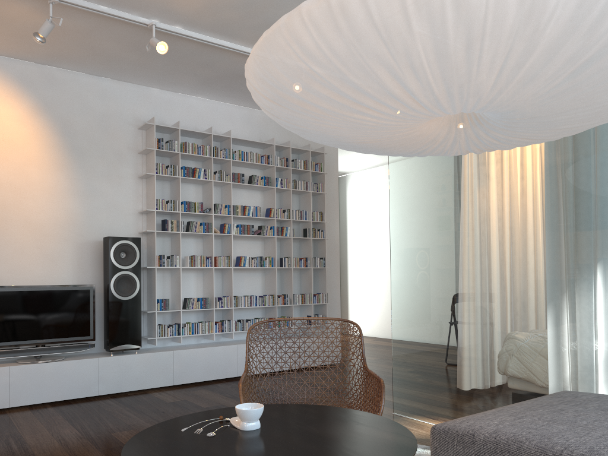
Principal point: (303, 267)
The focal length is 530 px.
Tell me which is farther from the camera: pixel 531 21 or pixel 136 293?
pixel 136 293

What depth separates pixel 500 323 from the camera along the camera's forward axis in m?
2.98

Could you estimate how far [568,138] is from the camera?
267 cm

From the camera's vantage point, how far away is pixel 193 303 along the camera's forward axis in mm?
4946

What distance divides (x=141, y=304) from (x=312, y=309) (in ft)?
6.35

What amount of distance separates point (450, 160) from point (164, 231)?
8.79 ft

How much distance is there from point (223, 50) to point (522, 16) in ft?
11.3

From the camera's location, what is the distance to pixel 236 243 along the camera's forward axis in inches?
216

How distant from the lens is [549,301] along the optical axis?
2.75m

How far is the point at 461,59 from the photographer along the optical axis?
4.30 ft

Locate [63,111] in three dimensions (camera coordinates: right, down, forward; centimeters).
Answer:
(-207, -134, 452)

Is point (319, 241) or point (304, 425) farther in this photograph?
point (319, 241)

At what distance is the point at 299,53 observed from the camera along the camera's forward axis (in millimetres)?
1416

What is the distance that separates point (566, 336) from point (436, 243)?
3.20 ft

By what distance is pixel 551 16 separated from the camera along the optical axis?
3.87ft

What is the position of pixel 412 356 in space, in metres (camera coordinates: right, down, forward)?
(0.73, 0.60, 3.52)

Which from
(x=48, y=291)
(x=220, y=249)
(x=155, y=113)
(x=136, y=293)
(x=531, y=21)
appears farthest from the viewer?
(x=220, y=249)

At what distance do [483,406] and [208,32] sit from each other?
3214 mm

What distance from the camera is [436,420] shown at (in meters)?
3.35

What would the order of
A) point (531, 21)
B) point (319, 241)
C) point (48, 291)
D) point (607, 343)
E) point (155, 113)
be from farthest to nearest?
point (319, 241), point (155, 113), point (48, 291), point (607, 343), point (531, 21)

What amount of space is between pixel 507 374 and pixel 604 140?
4.32 ft

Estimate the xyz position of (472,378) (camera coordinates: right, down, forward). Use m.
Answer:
(1.01, 0.66, 3.13)
